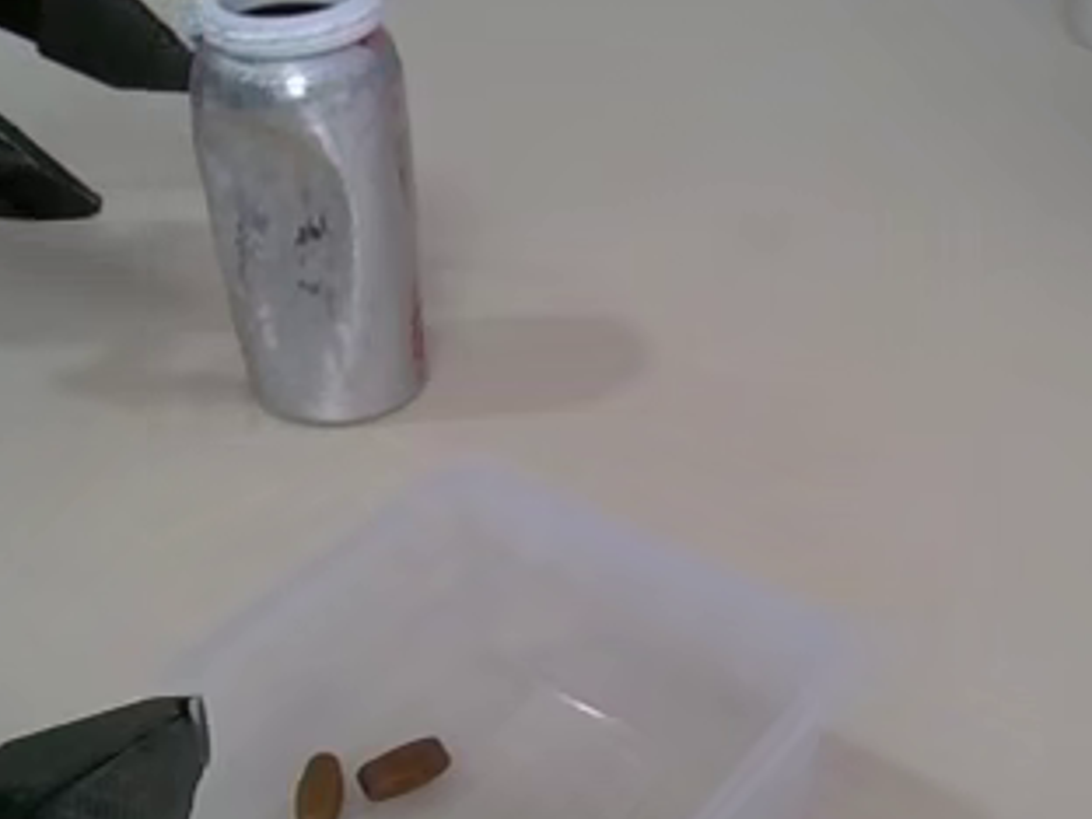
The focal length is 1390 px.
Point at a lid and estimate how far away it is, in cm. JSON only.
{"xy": [281, 8], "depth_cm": 34.8}
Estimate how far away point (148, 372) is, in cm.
42.3
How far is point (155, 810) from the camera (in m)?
0.093
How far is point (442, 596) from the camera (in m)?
0.343
